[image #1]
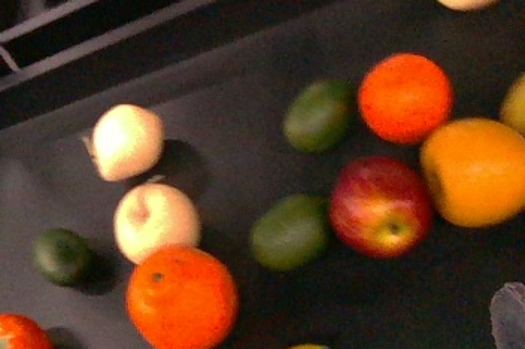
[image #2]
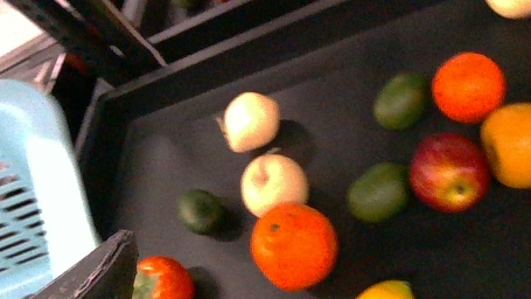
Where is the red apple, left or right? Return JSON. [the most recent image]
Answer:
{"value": "right"}
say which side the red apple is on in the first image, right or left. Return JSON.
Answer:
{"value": "right"}
